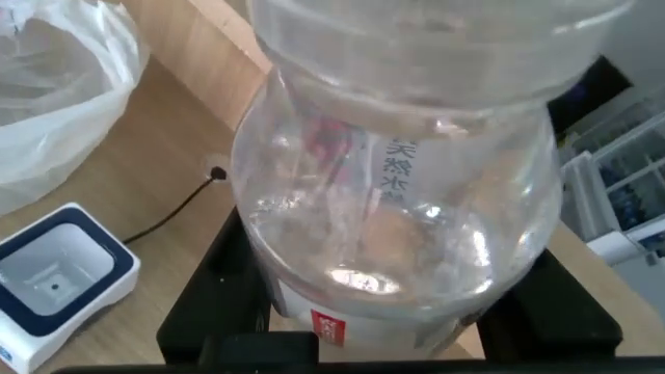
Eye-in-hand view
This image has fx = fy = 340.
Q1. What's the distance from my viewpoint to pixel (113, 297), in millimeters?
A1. 309 millimeters

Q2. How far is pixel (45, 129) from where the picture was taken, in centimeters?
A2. 30.1 centimeters

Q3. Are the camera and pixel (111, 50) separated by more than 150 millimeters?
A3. yes

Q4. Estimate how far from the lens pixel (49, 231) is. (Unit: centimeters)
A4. 29.7 centimeters

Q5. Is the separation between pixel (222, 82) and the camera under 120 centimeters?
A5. yes

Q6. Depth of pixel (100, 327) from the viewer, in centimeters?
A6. 32.7 centimeters

